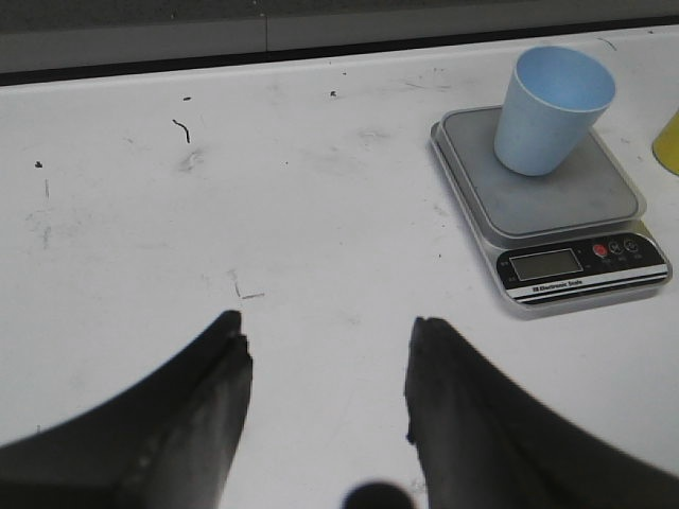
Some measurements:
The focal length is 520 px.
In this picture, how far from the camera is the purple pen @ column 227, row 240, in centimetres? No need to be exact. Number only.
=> Purple pen not found.
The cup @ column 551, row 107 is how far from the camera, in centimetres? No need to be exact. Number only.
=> 37
